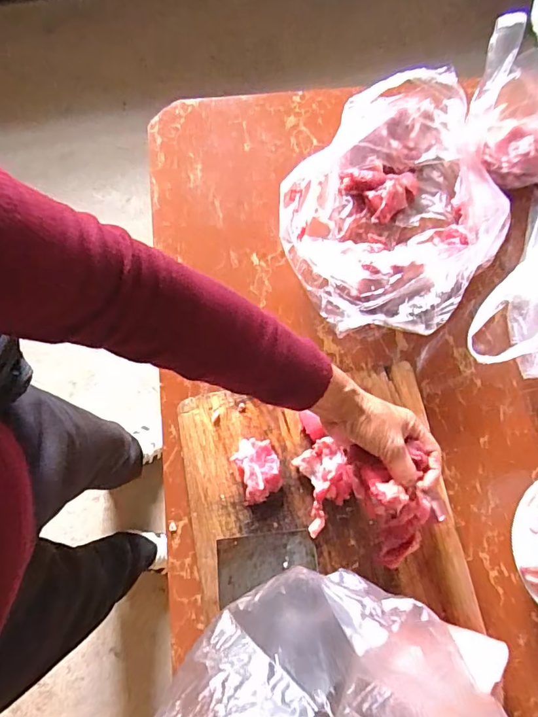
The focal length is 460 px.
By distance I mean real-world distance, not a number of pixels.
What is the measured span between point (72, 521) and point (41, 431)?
75.4 centimetres

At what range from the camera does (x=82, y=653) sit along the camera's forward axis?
1010 millimetres

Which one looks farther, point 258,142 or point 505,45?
point 258,142

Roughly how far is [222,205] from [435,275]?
286 mm

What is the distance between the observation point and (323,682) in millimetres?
271

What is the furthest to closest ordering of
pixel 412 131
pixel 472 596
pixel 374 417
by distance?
pixel 412 131 → pixel 472 596 → pixel 374 417

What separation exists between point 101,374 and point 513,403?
0.943 meters

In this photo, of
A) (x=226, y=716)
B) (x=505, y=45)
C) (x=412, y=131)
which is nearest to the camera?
(x=226, y=716)

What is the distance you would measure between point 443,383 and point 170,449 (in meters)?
0.330

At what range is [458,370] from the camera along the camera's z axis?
554 mm

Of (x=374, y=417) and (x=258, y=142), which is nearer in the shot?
(x=374, y=417)

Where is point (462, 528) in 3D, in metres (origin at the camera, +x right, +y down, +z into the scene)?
(0.215, 0.189, 0.512)

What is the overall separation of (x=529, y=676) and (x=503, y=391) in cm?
30.0

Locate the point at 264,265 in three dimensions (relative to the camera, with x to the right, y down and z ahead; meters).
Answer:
(-0.006, -0.118, 0.586)

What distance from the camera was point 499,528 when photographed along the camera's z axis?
0.509 m

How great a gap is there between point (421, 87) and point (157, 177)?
345 mm

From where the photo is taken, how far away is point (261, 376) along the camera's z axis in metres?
0.359

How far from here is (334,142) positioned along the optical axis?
55.5 centimetres

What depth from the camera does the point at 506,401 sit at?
556 millimetres

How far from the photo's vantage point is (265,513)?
0.493 metres

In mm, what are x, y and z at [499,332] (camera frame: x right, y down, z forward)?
(295, -34, 591)

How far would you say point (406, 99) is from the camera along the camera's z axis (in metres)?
0.551

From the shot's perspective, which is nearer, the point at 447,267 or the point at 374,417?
the point at 374,417
